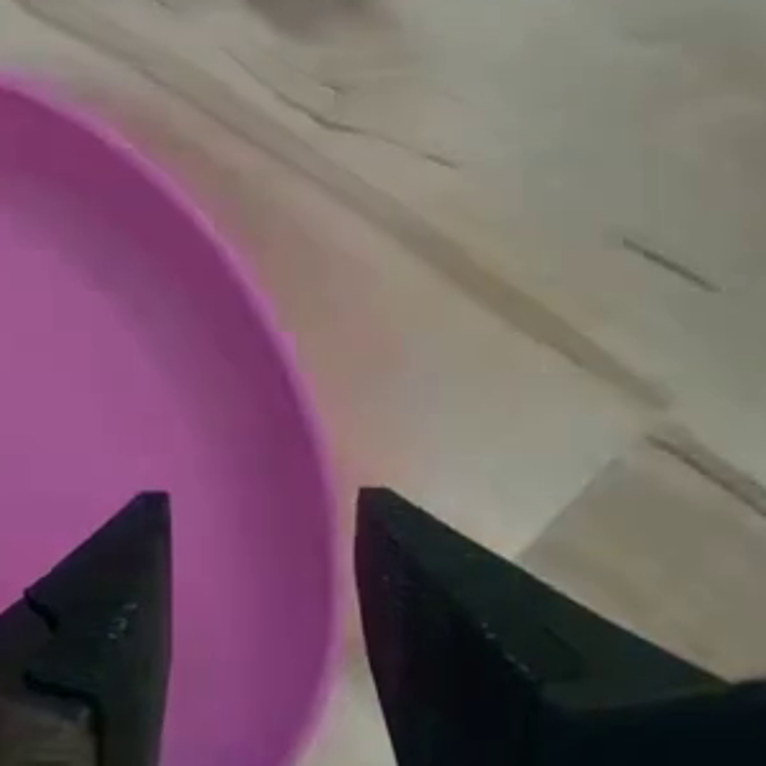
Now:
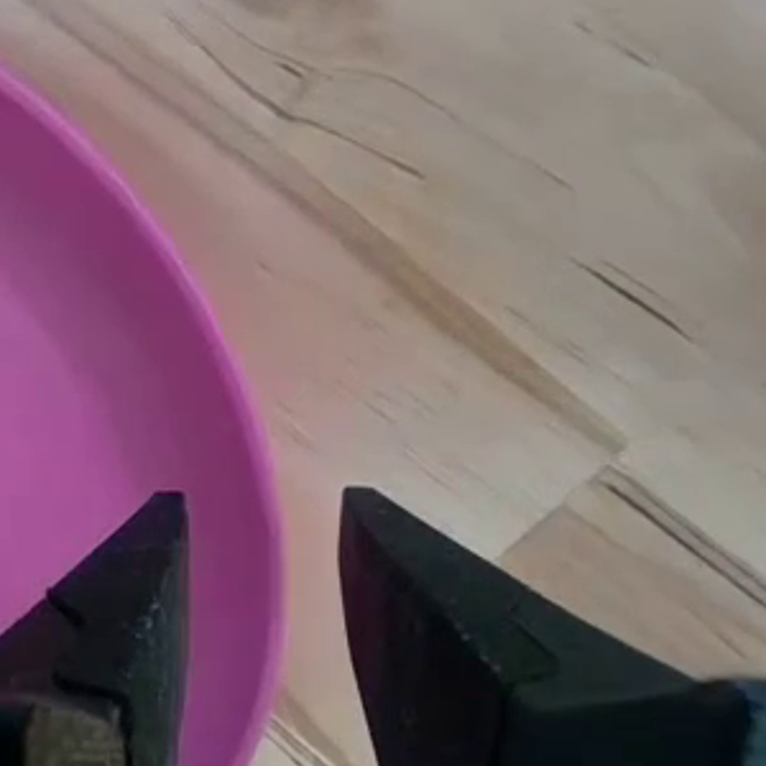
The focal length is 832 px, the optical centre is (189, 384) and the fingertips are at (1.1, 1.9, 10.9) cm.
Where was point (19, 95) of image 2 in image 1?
[104, 131]
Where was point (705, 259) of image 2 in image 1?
[731, 219]
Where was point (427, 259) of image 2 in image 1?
[467, 241]
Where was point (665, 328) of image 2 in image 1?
[699, 288]
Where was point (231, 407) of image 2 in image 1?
[294, 403]
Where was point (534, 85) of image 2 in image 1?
[550, 74]
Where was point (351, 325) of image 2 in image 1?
[405, 309]
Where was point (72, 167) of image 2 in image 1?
[151, 187]
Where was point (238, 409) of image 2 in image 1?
[300, 405]
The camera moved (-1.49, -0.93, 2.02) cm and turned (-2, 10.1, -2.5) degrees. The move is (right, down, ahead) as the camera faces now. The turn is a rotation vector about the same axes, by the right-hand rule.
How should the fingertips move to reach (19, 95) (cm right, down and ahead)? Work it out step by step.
Same point in image 1: (104, 131)
Lens distortion: small
With the camera's turn undone = (104, 131) rotated by (2, -10.1, 2.5) degrees = (-38, 83)
Parallax in x = -38 - 19 = -57 px
Pixels from centre = -38 - 189 = -227 px
Depth = (focal length × move right - pixels from centre × move ahead) / parallax = (832 × (-1.49) - (-227) × 2.02) / (-57) = (-1239.68 - (-458.54)) / (-57) = -781.14 / (-57) = 13.7 cm
Right of the camera = (x - centre x) × depth / focal length = (19 - 189) × 13.7 / 832 = -2.8 cm
Down from the camera = (y - centre y) × depth / focal length = (95 - 384) × 13.7 / 832 = -4.8 cm
Offset = (right, down, depth) - fingertips = (-2.8, -4.8, 13.7) - (1.1, 1.9, 10.9) = (-3.9, -6.7, 2.8) cm
Between the fingers? no
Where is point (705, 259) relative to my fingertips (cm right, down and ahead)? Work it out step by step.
Same point in image 1: (731, 219)
Lens distortion: small
With the camera's turn undone = (731, 219) rotated by (2, -10.1, 2.5) degrees = (551, 224)
Parallax in x = 551 - 705 = -154 px
Pixels from centre = 551 - 189 = 362 px
Depth = (focal length × move right - pixels from centre × move ahead) / parallax = (832 × (-1.49) - 362 × 2.02) / (-154) = (-1239.68 - 731.24) / (-154) = -1970.92 / (-154) = 12.8 cm
Right of the camera = (x - centre x) × depth / focal length = (705 - 189) × 12.8 / 832 = 7.9 cm
Down from the camera = (y - centre y) × depth / focal length = (259 - 384) × 12.8 / 832 = -1.9 cm
Offset = (right, down, depth) - fingertips = (7.9, -1.9, 12.8) - (1.1, 1.9, 10.9) = (6.8, -3.8, 1.9) cm
Between the fingers? no
